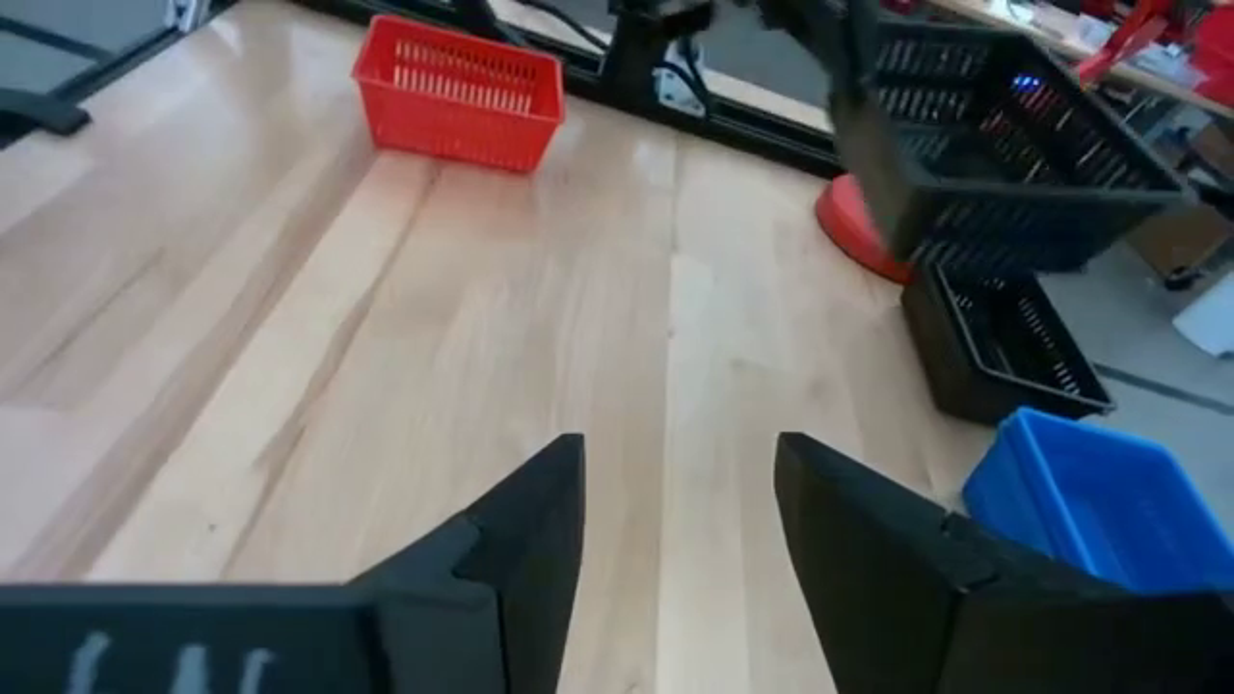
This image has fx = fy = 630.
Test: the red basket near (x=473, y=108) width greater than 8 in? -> No
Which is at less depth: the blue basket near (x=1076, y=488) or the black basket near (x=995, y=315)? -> The blue basket
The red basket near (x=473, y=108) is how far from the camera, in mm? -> 447 mm
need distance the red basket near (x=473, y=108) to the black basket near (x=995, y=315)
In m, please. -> 0.463 m
